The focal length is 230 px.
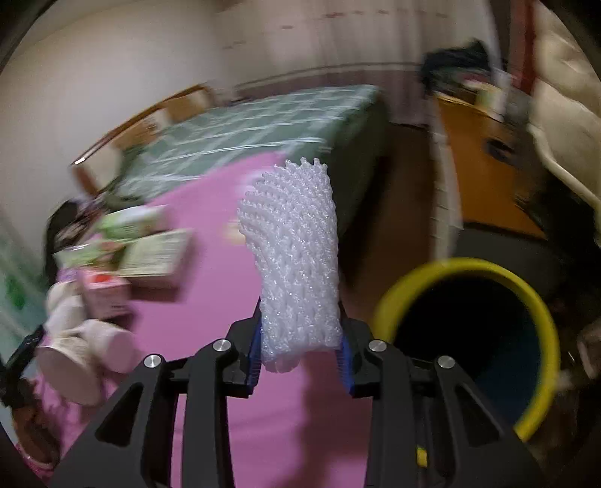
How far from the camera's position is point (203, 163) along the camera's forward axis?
103.4 cm

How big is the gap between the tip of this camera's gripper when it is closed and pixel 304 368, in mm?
59

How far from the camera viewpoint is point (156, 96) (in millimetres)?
1803

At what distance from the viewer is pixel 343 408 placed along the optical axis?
12.5 cm

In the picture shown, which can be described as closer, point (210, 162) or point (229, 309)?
point (229, 309)

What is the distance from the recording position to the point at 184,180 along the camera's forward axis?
0.936 m

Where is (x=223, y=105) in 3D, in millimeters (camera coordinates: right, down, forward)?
(-1033, -1936, 2648)

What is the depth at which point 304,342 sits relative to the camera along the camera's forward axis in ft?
0.285

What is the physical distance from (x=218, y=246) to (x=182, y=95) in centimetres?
283.6

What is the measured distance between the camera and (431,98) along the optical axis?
1.263 meters

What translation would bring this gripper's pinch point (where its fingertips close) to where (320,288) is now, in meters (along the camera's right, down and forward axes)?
(0.009, -0.018, -0.030)

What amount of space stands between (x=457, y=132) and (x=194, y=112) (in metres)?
2.500

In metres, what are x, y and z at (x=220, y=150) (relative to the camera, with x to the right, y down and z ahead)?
(-0.416, -0.510, 1.113)

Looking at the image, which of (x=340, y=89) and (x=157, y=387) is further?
(x=340, y=89)

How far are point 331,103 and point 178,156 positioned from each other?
1063 millimetres

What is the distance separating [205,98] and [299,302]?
3.139 meters

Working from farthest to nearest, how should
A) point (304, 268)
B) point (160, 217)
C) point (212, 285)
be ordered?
point (160, 217)
point (212, 285)
point (304, 268)

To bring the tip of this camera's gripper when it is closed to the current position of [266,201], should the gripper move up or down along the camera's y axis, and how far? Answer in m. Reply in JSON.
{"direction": "up", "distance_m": 0.061}

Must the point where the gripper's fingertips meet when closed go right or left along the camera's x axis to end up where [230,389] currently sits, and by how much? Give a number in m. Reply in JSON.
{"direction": "left", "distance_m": 0.023}

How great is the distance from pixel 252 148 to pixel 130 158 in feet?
4.579

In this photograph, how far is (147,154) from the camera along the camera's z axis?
1566 millimetres

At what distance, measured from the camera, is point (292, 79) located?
2.363 metres

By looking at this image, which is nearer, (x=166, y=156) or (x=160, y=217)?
(x=160, y=217)

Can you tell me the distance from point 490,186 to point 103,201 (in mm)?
2496

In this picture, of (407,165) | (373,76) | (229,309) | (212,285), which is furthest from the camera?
(373,76)

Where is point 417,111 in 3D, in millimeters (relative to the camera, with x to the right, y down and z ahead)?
(1329, -1496, 2007)

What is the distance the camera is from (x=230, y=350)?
0.241 ft
